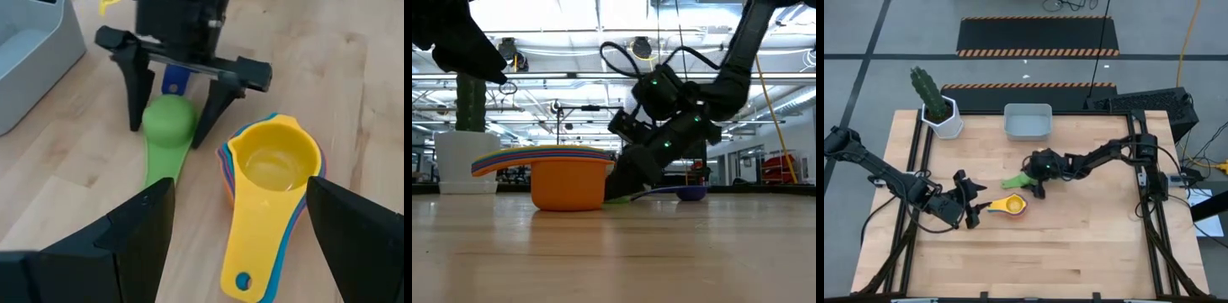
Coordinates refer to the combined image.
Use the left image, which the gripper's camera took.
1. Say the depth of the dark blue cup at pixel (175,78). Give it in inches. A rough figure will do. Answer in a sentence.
From the lens, the dark blue cup at pixel (175,78) is about 14 in away.
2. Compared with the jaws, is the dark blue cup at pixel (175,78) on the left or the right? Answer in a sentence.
The lateral correction needed for the dark blue cup at pixel (175,78) is to the left.
